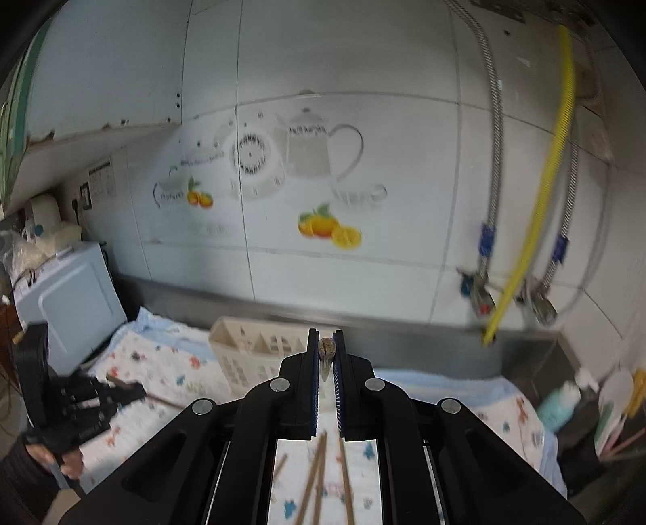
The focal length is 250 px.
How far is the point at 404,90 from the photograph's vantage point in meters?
0.25

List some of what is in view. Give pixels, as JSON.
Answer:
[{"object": "white appliance", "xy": [72, 299]}, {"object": "holder", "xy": [250, 351]}]

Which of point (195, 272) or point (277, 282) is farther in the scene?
point (195, 272)

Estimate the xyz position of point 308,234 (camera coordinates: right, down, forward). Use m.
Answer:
(-0.022, -0.064, 0.389)

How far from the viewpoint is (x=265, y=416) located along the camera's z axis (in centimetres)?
6.4

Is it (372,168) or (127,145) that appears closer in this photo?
(372,168)

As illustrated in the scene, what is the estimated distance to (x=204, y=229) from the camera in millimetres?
434

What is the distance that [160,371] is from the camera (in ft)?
1.40

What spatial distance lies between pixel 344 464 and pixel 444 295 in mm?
313

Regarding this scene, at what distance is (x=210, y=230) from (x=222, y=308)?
159 mm

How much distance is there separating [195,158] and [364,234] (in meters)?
0.33

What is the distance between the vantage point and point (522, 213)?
27.7 centimetres

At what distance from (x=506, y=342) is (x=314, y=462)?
39.3 centimetres

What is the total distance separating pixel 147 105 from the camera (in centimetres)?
25.0

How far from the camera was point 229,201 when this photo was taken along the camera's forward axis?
0.39 m

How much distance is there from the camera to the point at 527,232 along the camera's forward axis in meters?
0.28

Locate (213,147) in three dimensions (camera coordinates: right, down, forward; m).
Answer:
(-0.184, -0.215, 0.352)

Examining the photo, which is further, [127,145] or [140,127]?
[127,145]
